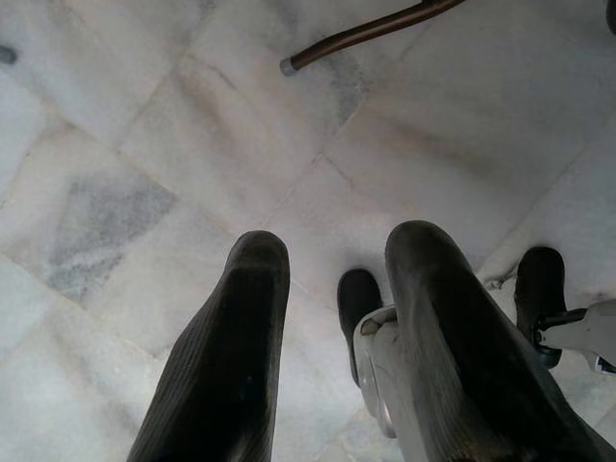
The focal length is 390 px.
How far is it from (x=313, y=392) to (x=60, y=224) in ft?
1.666

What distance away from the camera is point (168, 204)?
647mm

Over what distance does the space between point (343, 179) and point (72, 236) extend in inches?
18.17

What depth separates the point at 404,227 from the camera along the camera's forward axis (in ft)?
0.343

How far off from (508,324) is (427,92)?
0.634 meters

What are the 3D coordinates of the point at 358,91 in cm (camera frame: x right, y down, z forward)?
(7.7, -23.0, 63.5)

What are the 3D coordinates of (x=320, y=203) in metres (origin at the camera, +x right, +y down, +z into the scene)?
(0.016, -0.048, 0.642)

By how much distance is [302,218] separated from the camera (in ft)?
2.112

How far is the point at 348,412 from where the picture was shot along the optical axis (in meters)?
0.650

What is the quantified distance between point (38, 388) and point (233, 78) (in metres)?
0.620

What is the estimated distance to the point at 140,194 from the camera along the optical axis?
2.124 ft

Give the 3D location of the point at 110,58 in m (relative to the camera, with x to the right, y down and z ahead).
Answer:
(-0.332, -0.290, 0.642)

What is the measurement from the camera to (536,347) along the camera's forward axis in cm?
58.2

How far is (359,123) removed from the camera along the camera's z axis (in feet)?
2.091

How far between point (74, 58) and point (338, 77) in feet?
1.437

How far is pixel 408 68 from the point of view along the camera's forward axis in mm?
632

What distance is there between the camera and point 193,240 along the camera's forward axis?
0.648m

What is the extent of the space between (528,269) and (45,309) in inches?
31.72
